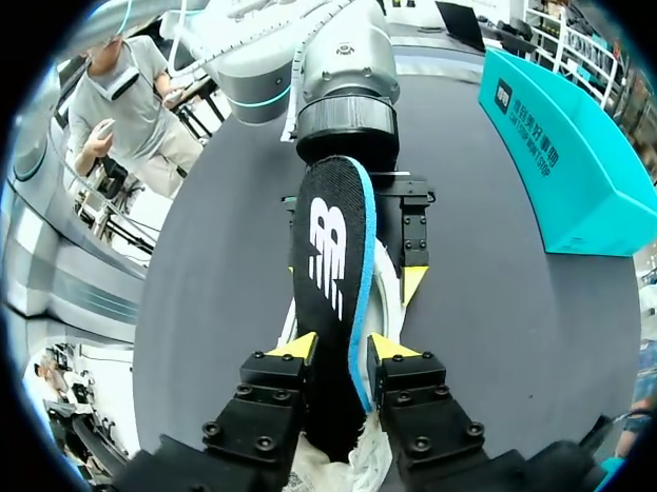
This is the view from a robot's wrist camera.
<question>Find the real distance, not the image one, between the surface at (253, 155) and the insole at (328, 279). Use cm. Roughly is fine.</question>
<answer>36</answer>
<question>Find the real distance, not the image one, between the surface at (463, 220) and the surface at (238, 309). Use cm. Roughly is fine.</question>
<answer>29</answer>
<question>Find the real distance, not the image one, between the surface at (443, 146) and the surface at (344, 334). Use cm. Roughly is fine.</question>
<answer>32</answer>
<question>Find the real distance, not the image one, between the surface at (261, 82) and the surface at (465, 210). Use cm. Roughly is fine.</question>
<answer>29</answer>
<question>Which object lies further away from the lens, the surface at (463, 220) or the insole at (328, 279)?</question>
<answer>surface at (463, 220)</answer>
